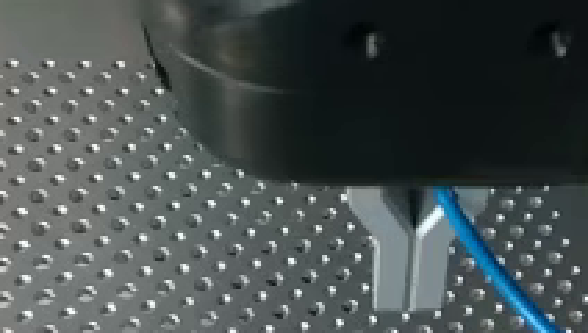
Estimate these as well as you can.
**Question:** At what distance from the camera does point (550,223) appear? (in inches) Reply in plain English.
**Answer:** I'd estimate 20.4 in.

**Question:** At what distance from the camera does point (104,262) appear? (in inches) Reply in plain English.
**Answer:** I'd estimate 17.8 in.

**Question:** At what distance from the camera does point (578,292) appear? (in inches) Reply in plain English.
**Answer:** I'd estimate 19.5 in.

**Question:** At what distance from the camera does point (170,245) appear? (in inches) Reply in plain English.
**Answer:** I'd estimate 18.3 in.

**Question:** At what distance from the camera does point (76,65) appear? (in inches) Reply in plain English.
**Answer:** I'd estimate 20.4 in.

**Question:** At what distance from the camera does point (323,270) appear? (in inches) Reply in plain English.
**Answer:** I'd estimate 18.6 in.

**Question:** Say the depth of point (42,298). (in inches) Reply in plain English.
**Answer:** 17.3 in.

